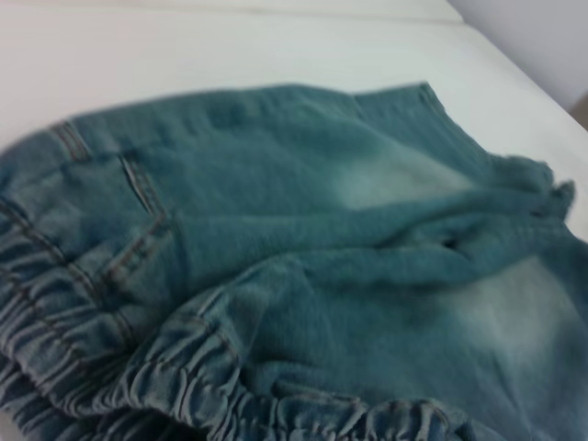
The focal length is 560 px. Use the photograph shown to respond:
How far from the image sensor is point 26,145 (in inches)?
10.39

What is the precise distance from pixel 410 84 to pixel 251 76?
0.19 m

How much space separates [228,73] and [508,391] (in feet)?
0.97

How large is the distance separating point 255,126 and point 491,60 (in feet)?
1.74

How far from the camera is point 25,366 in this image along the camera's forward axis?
20.6 centimetres

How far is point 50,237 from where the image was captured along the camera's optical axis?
23.7 cm

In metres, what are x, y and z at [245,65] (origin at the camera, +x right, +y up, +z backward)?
(-0.034, 0.127, -0.452)

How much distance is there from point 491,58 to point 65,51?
61.7 cm

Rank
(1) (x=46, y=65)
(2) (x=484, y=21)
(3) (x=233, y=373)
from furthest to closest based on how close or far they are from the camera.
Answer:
(2) (x=484, y=21) → (1) (x=46, y=65) → (3) (x=233, y=373)

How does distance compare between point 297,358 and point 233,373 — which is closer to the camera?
point 233,373

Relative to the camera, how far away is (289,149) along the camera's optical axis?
38.5cm

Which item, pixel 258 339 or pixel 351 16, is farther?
pixel 351 16

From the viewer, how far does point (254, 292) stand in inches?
10.32

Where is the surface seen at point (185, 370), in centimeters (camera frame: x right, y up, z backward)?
(-3.9, -5.7, -21.6)

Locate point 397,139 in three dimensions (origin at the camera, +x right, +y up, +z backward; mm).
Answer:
(97, 74, -494)

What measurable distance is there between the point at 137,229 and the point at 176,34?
0.759 feet

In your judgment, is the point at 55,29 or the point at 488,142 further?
the point at 488,142

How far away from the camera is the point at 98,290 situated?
23.2 cm

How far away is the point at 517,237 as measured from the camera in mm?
407

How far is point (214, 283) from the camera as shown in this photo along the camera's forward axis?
262 millimetres

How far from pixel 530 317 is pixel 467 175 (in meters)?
0.16

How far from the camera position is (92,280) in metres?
0.23

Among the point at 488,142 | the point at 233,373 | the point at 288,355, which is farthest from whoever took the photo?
the point at 488,142
